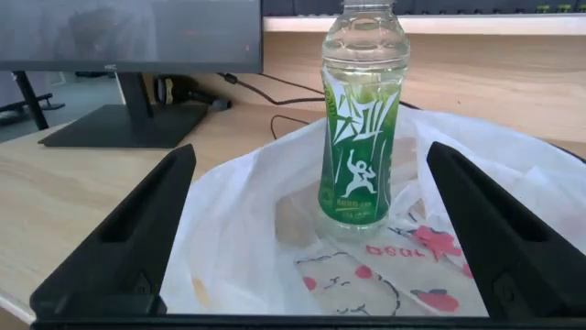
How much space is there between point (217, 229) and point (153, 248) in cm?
11.3

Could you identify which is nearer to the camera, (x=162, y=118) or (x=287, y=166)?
(x=287, y=166)

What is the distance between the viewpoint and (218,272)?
0.19 meters

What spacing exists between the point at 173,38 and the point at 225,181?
0.35 meters

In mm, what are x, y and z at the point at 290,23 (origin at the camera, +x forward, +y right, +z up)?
(442, 0, 210)

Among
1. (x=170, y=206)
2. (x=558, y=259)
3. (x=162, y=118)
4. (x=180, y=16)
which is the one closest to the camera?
(x=558, y=259)

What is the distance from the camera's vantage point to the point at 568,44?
16.05 inches

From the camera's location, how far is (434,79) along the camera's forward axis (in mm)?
487

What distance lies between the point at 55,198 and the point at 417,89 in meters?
0.54

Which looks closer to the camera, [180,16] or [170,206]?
[170,206]

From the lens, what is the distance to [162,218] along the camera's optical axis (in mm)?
90

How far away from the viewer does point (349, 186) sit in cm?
25.8

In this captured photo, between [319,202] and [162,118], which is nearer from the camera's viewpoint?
[319,202]

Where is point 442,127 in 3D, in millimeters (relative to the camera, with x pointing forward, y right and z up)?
(300, 153, 38)

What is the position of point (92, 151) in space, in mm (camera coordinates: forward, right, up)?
(461, -306, 21)

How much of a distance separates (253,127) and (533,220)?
47.4 centimetres

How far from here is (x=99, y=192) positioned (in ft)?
1.20

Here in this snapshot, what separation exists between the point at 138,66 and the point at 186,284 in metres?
0.43

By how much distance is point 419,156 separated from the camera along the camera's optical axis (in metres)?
0.30

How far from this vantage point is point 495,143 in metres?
0.27

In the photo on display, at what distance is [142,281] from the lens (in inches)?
3.05

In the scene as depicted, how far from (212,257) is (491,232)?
0.15 meters

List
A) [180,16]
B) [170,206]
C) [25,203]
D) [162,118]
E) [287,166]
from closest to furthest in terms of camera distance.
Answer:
1. [170,206]
2. [287,166]
3. [25,203]
4. [180,16]
5. [162,118]
